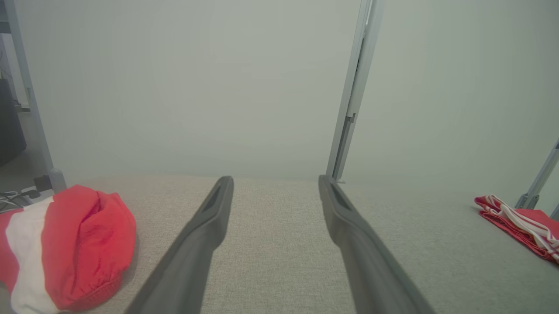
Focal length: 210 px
### How far does pixel <184, 187> lie from the point of view of this shot?
About 16.6 inches

### Is pixel <230, 240> less than 7 inches from the camera? Reply YES or NO.
NO

### Please tell me the depth of pixel <382, 195> as seen from the camera.
About 18.6 inches

### Estimate, in the real 3D scene, the distance from pixel <230, 240> to pixel <382, 195>.
About 13.7 inches

### For this image, is pixel <245, 152> less than 40 inches away from the camera? Reply YES or NO.
YES

### Depth comparison between pixel <505, 246> and pixel <431, 143>: which is farther?
Pixel <431, 143>

### Please report the distance between the lens and pixel <428, 238>.
About 13.1 inches

### So how far is pixel <245, 152> from pixel <431, 143>?
About 28.1 inches

